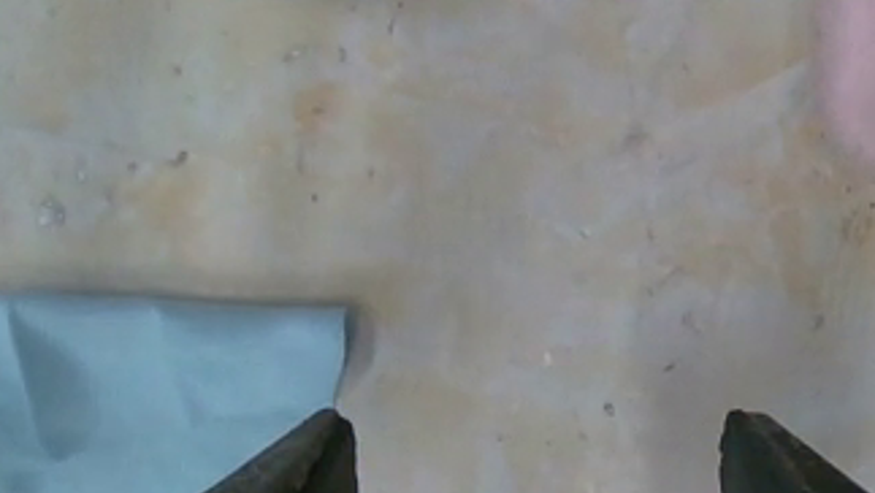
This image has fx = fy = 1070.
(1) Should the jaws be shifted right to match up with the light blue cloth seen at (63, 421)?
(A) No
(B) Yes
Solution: (A)
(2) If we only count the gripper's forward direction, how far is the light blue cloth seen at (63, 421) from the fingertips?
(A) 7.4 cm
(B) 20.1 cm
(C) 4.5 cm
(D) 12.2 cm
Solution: (A)
